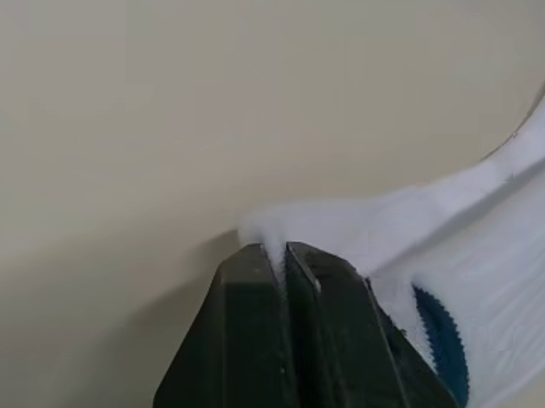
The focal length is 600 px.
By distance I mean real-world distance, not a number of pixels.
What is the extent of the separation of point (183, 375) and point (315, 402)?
0.015 m

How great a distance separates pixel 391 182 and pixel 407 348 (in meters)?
0.083

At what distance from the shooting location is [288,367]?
0.064m

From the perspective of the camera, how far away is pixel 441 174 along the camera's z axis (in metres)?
0.160

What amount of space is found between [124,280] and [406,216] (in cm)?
6.2

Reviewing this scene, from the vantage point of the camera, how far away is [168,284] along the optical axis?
11.8cm

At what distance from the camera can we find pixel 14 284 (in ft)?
0.353

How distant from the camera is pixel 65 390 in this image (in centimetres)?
10.0

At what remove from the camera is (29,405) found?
9.7 cm

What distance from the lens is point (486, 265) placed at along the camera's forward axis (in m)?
0.128

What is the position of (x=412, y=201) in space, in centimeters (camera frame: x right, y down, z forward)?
(3.1, -0.1, 13.9)

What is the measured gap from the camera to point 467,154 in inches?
6.71

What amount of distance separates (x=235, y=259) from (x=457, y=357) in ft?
0.157

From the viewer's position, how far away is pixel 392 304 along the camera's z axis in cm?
10.9

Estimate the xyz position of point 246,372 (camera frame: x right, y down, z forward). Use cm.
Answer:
(-0.3, 1.8, 6.3)

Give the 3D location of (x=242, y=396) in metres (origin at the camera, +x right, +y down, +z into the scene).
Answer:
(-0.003, 0.019, 0.060)
